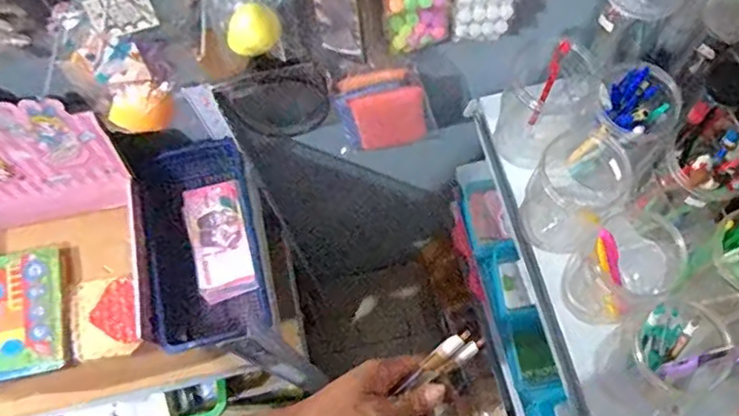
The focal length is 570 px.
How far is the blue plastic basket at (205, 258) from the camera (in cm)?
72.2
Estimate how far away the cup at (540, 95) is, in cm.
70.9
